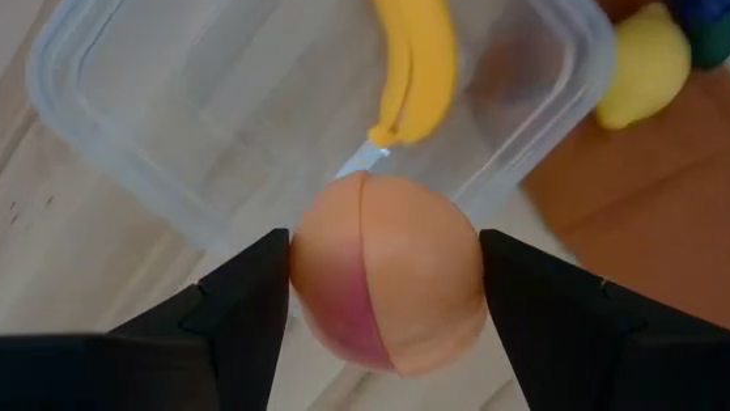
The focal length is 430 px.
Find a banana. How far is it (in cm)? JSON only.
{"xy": [421, 53], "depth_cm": 18.8}
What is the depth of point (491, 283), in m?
0.098
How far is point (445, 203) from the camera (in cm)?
10.5
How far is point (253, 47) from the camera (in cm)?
21.1
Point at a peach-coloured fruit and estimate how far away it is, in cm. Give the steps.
Location: (385, 249)
Opposite edges: (369, 366), (409, 182)
Size in pixels = sqrt((409 - 369)^2 + (366 - 182)^2) = 188 px
Actual size: about 4.4 cm
Distance from the camera = focal length * actual size / size in pixels = 430 * 4.4 / 188 = 10.1 cm
